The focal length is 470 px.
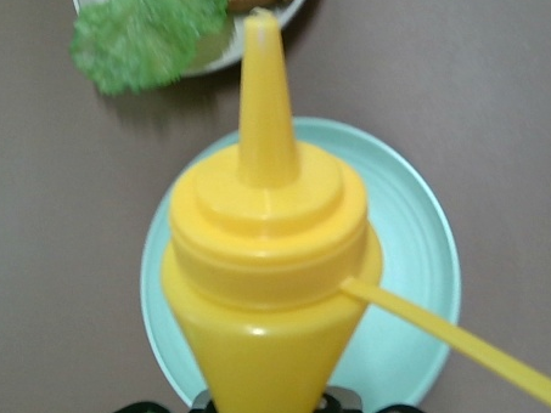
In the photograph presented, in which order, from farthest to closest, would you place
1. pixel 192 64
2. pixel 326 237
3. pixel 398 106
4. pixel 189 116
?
1. pixel 189 116
2. pixel 192 64
3. pixel 398 106
4. pixel 326 237

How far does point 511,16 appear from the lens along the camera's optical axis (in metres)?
0.289

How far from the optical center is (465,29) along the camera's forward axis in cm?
29.7

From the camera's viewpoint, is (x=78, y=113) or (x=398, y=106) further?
(x=78, y=113)

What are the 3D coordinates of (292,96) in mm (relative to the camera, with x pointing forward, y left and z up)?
(328, -12, 77)

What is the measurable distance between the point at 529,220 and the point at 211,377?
24.2 centimetres

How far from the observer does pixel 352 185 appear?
0.306 feet

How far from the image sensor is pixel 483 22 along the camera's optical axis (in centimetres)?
29.4

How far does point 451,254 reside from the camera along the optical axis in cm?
25.5

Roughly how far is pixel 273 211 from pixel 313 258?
0.011 meters

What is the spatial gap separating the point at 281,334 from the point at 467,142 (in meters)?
0.243

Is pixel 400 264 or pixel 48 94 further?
pixel 48 94

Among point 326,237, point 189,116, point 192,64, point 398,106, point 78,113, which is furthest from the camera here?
point 78,113

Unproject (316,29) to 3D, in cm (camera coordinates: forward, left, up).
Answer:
(32.9, -2.9, 12.5)

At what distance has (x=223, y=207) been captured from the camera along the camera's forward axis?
83mm

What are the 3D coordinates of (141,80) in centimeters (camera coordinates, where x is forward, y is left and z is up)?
(31.9, 8.8, 8.3)

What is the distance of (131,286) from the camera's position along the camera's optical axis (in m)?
0.348

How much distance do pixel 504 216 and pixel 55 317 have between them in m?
0.323

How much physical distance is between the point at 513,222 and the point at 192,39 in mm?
238

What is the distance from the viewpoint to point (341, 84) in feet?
1.043

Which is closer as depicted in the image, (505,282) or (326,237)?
(326,237)

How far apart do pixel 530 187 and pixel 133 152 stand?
0.910ft

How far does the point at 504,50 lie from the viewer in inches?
11.31
